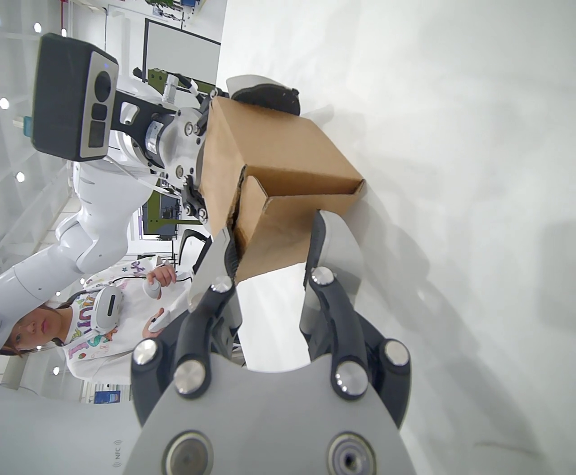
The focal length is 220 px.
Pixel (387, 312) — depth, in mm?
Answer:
Approximately 128mm.
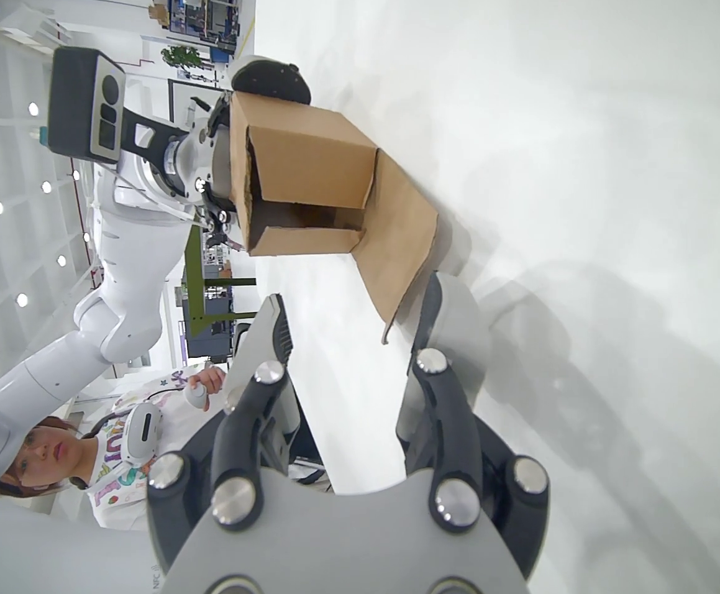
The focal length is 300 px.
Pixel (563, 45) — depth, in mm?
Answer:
Approximately 86mm.
